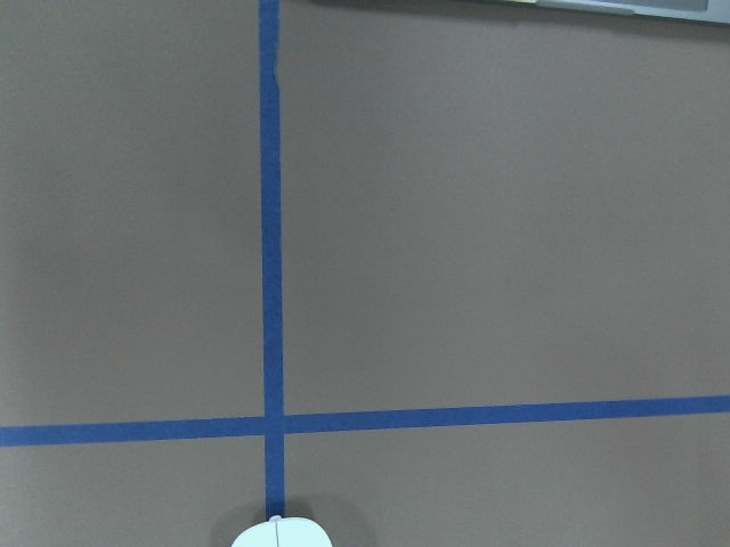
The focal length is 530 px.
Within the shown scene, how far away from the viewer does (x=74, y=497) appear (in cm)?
26.9

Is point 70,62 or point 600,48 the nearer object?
point 70,62

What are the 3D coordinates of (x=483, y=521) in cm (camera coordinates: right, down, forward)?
(6.6, 13.7, 29.4)

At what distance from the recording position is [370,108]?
273mm

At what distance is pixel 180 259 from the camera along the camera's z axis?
26.8 cm

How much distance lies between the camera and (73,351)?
26.5 centimetres

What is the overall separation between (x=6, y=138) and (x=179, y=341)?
0.421 ft

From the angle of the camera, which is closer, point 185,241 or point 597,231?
point 185,241

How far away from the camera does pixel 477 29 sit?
10.90 inches

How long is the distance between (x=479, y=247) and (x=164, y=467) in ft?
0.659

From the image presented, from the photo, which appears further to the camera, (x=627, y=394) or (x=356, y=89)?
(x=627, y=394)

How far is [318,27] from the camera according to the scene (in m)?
0.268

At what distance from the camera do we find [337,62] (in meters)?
0.270

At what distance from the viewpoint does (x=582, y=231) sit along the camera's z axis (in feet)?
0.953

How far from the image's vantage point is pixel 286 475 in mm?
280

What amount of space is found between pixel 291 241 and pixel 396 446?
124 millimetres

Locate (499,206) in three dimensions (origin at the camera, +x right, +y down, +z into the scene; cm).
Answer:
(7.2, -3.7, 28.4)

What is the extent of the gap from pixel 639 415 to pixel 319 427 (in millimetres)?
181

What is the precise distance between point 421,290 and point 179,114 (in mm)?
152

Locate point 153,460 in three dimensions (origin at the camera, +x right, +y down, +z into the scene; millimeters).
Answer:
(-109, 95, 272)

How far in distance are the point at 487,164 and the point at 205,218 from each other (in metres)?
0.149
